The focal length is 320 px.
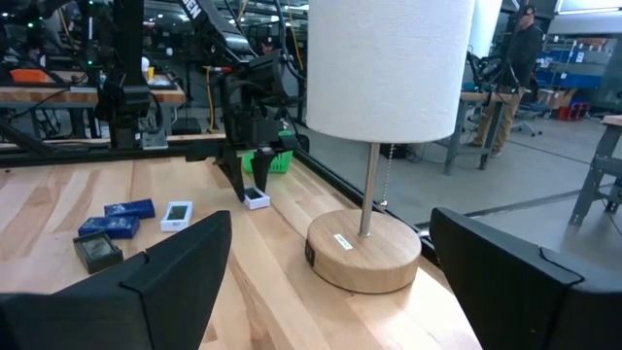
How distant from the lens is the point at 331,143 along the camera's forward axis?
4.041 meters

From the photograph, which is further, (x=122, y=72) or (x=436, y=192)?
(x=436, y=192)

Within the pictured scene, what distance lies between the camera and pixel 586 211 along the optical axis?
7.470 ft

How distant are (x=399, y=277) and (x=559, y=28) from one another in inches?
233.39

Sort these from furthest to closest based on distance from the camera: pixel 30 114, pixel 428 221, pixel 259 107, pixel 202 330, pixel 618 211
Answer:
pixel 618 211
pixel 428 221
pixel 30 114
pixel 259 107
pixel 202 330

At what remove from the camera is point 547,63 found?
4.853 m

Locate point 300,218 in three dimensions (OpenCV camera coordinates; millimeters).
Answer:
(-11, 67, 491)

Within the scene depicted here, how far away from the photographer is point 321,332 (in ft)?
0.957

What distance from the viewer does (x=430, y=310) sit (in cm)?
32.5

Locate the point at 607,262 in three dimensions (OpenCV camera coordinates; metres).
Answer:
(1.878, 0.551, 1.961)

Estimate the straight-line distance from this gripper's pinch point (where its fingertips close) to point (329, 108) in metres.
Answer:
0.196

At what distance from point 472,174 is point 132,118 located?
3422mm

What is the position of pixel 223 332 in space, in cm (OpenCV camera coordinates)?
(-7.7, 14.2, 28.4)

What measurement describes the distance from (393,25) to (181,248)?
23.8cm

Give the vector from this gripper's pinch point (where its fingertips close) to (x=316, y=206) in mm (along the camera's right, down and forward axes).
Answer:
(4, 34, 421)

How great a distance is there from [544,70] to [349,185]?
5.837 metres

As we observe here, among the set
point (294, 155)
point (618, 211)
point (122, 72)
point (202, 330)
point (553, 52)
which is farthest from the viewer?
point (553, 52)

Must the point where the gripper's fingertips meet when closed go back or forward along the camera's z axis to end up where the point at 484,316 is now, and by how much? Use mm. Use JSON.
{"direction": "back", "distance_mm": 28}

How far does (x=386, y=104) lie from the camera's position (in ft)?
0.872

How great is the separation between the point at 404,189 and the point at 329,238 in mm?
2627

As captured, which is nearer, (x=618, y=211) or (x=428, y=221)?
(x=428, y=221)

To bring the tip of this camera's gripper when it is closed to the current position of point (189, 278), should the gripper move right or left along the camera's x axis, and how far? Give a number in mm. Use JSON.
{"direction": "left", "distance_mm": 39}

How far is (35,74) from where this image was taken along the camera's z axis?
4.765ft

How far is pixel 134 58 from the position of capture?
59.7 centimetres

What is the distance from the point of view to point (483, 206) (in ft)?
8.586

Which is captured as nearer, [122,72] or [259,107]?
[259,107]

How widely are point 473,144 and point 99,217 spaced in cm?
381.7
